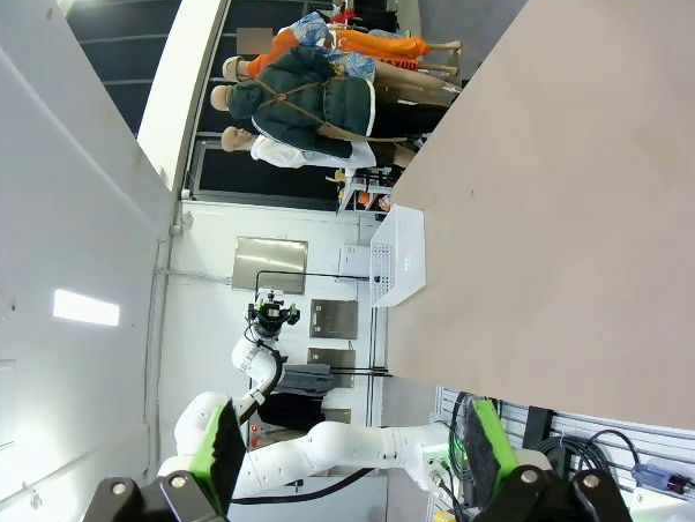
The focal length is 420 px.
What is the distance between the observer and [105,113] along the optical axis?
2.317m

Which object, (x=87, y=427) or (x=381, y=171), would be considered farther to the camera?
(x=381, y=171)

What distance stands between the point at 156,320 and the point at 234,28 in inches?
142.15

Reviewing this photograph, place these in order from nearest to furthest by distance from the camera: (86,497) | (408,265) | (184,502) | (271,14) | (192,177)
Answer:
(184,502)
(408,265)
(86,497)
(192,177)
(271,14)

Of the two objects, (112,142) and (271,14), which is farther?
(271,14)

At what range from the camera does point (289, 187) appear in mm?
4562

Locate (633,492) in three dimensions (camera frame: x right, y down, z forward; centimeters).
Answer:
(39.0, 30.8, 41.0)

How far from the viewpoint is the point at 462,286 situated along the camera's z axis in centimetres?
75.9

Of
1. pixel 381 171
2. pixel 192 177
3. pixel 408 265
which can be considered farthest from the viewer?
pixel 192 177

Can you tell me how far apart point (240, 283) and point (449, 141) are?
3.512m

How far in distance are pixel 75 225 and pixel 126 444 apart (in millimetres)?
1865

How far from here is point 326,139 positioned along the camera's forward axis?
2.270 m

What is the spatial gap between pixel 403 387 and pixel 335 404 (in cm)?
85.4

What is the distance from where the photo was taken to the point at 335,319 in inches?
162.28

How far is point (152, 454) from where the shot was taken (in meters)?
3.425

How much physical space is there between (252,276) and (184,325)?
84.3 centimetres

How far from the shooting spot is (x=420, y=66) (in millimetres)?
2981

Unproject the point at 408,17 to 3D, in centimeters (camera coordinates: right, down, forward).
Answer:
(70.5, -284.8, 431.4)

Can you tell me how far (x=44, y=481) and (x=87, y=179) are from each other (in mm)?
1801

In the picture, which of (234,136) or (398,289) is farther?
(234,136)

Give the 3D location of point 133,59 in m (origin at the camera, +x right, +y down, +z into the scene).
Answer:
(-2.341, -2.246, 3.836)

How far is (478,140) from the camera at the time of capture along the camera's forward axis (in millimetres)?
723

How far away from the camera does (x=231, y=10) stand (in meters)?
4.608
